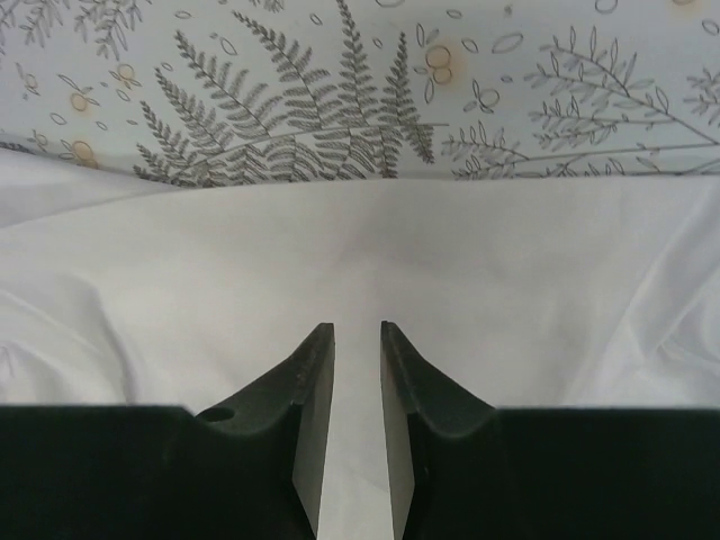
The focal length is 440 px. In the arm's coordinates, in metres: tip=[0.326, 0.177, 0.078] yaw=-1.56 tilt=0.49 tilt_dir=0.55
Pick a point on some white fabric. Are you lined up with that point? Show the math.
White fabric: at (566, 291)
Going straight down, the gripper lands at: (392, 262)
Gap right in the picture ~ 0.074 m
Gap up in the picture ~ -0.005 m
Picture right, in the arm's axes = (cos(yaw), sin(yaw)) = (cos(-1.56), sin(-1.56)) = (0.011, -1.000)
Picture up, in the arm's axes = (-sin(yaw), cos(yaw)) = (1.000, 0.011)
Move = gap right * picture right + gap up * picture up = 0.074 * (0.011, -1.000) + (-0.005) * (1.000, 0.011) = (-0.004, -0.074) m
Goal = tip + move = (0.326, 0.177) + (-0.004, -0.074) = (0.322, 0.103) m
Length of the move = sqrt((-0.004)**2 + (-0.074)**2) = 0.074 m
Lined up (within 0.02 m)? 0.074 >= 0.02, so no
